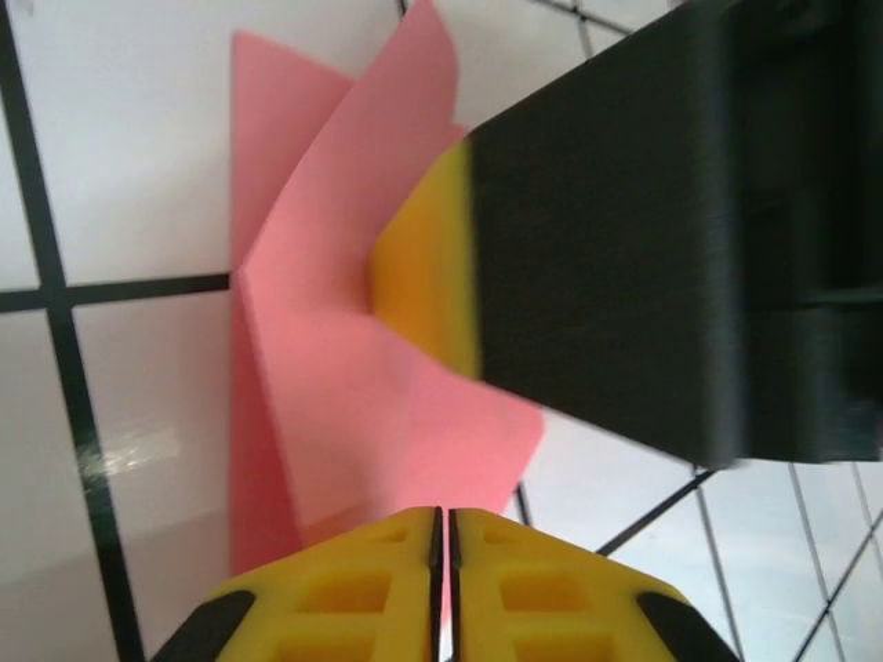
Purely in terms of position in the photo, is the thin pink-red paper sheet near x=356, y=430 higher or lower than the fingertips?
Higher.
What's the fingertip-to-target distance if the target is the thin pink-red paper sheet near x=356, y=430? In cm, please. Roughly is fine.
Approx. 4 centimetres.
